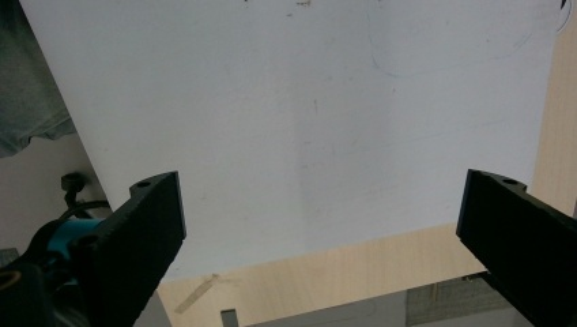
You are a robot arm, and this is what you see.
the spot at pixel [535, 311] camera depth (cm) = 6.9
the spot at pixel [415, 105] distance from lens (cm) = 32.0
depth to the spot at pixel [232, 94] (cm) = 29.2
